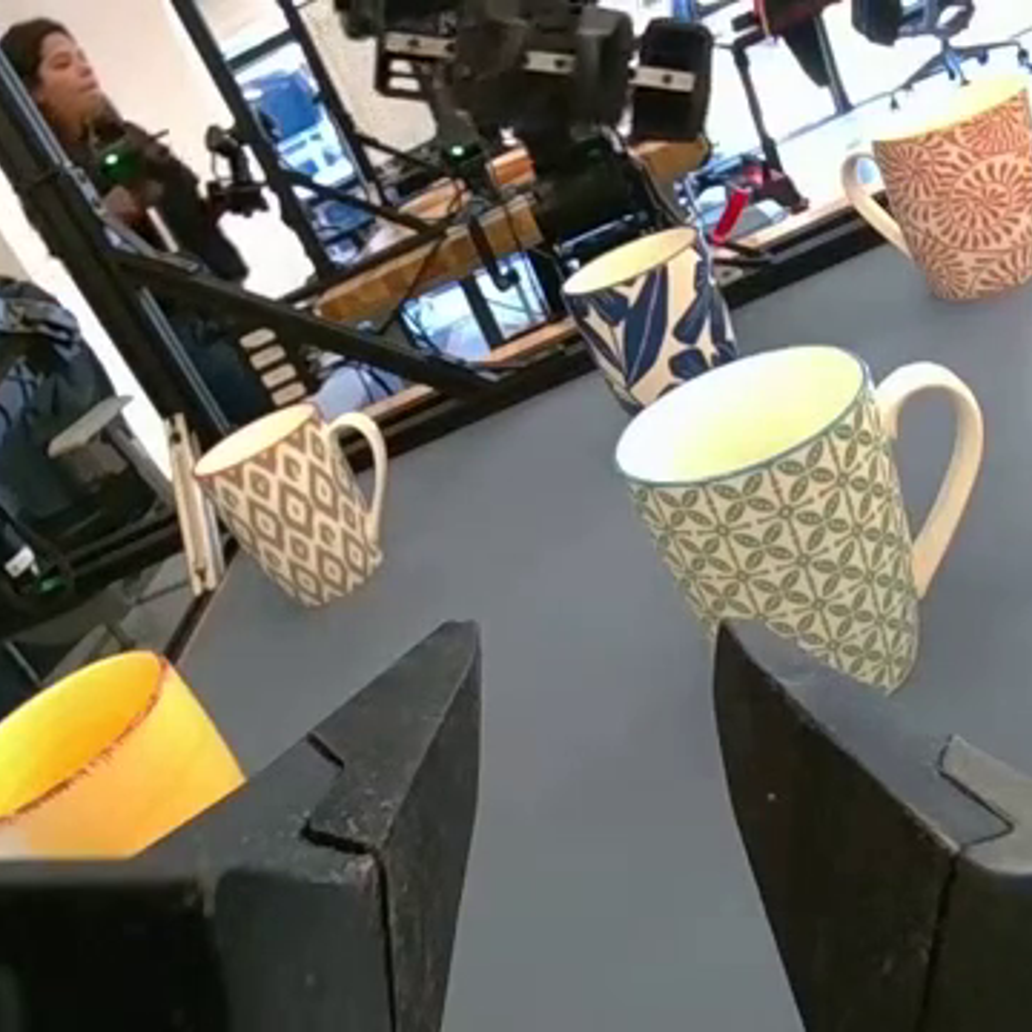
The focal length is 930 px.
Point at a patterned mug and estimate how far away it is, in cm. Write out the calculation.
Position in the image: (279, 477)
Edge pixels: (264, 419), (369, 573)
Size in the image = sqrt((369 - 264)**2 + (573 - 419)**2) = 186 px
Physical size ~ 11.4 cm
Distance from the camera = focal length * physical size / size in the image = 930 * 11.4 / 186 = 57.0 cm
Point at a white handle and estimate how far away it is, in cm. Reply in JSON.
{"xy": [915, 376], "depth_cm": 29.3}
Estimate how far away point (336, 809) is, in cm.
6.3
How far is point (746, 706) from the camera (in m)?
0.094
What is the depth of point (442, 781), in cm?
7.9
